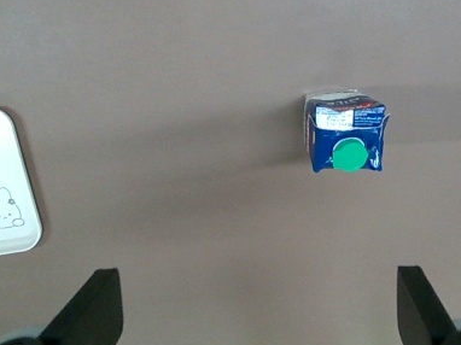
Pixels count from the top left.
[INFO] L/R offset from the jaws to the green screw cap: Right by 7.1 centimeters.
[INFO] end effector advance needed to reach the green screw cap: 27.8 centimeters.
